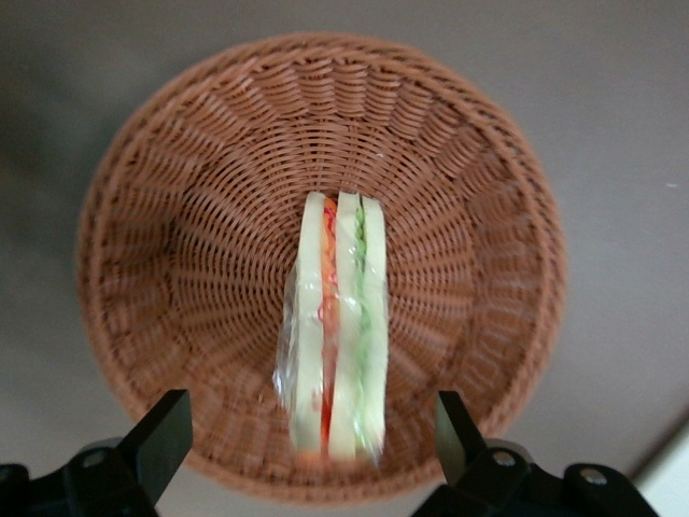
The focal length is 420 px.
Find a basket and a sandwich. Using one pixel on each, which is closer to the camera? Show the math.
Basket: at (183, 248), depth: about 28.7 cm
Sandwich: at (338, 324), depth: about 22.5 cm
Depths: 22.5 < 28.7
Closer: sandwich
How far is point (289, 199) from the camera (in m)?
0.282
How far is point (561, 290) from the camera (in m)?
0.251
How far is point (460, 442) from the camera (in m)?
0.115
